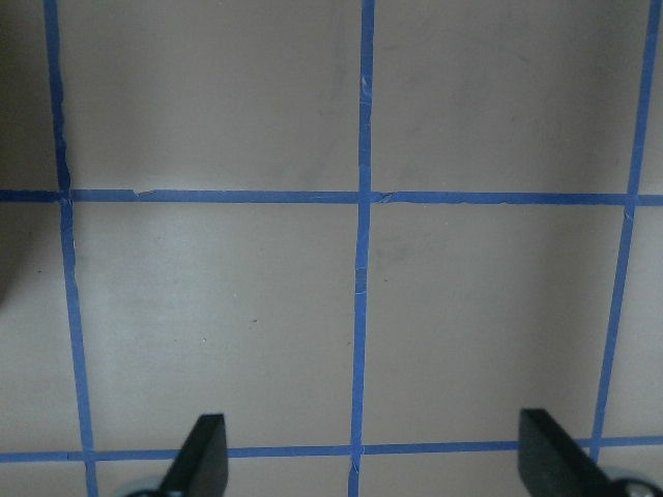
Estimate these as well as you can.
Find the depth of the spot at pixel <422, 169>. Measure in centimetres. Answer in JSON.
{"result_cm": 41.6}
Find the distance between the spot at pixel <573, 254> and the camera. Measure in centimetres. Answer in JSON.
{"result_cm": 43.9}
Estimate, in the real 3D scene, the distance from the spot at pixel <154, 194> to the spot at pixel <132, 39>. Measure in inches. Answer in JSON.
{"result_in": 4.8}
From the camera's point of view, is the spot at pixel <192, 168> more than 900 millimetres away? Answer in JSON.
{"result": false}
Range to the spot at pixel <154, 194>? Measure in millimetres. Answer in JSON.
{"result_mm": 405}
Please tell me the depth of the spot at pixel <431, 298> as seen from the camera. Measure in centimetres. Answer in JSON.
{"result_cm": 43.9}
